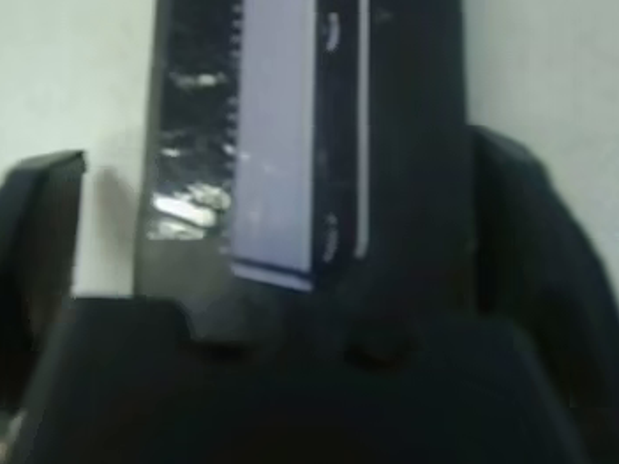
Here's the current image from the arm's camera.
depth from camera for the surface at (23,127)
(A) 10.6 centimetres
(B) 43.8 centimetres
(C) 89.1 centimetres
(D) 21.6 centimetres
A
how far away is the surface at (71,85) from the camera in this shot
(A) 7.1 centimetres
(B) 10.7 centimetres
B
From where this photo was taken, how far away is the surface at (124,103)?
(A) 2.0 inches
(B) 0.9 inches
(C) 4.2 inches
C
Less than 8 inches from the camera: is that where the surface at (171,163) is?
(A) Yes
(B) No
A
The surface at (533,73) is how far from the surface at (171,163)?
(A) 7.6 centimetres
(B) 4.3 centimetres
A
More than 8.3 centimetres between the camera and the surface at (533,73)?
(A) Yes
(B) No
A
